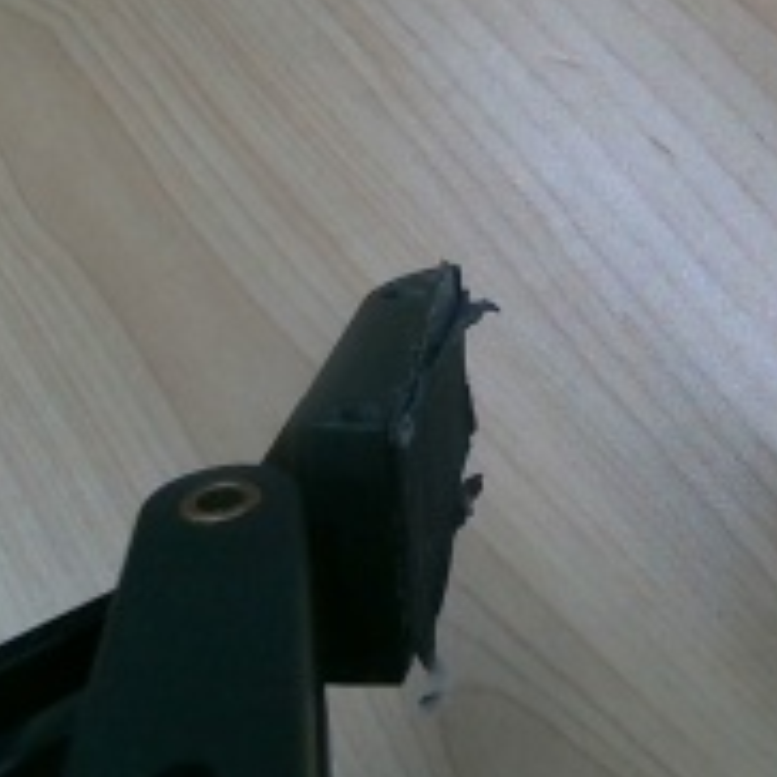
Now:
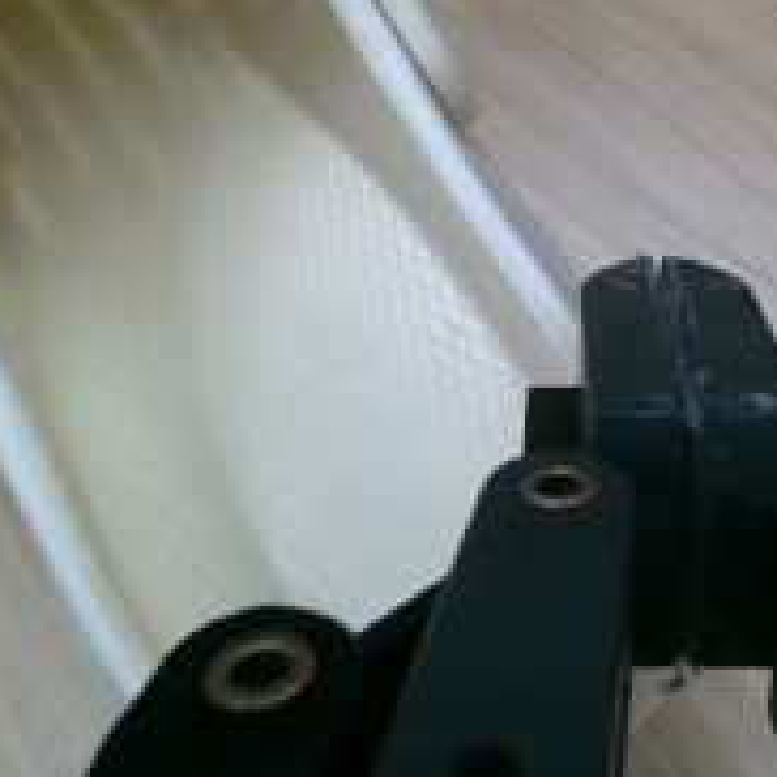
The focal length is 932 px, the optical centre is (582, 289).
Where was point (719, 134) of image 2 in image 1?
out of view
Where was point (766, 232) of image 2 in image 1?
out of view
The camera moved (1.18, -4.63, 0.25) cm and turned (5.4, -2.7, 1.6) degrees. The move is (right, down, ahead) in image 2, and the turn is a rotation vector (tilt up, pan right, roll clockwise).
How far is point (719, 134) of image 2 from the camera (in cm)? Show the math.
Same point in image 1: out of view, so can't triangulate
Depth ≈ 19.2 cm
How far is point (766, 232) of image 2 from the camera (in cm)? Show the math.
Same point in image 1: out of view, so can't triangulate
Depth ≈ 18.0 cm
